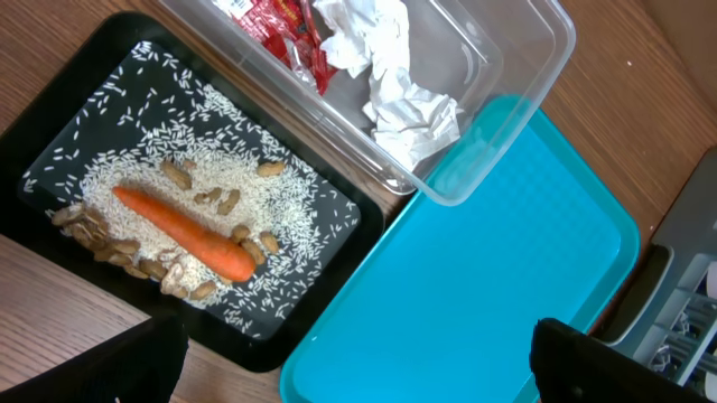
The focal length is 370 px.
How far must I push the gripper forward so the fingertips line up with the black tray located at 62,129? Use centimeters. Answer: around 21.0 centimeters
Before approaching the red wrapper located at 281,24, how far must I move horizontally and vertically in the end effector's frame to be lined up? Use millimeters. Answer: left: 66 millimeters, then up: 73 millimeters
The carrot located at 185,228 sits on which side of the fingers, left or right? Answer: left
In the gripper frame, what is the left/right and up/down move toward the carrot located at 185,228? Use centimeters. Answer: left: 14.5 centimeters, then down: 8.0 centimeters
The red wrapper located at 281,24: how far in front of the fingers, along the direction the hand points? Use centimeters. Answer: around 26.9 centimeters
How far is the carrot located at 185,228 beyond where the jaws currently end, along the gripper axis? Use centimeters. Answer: around 18.9 centimeters
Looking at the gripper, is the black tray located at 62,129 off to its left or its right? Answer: left
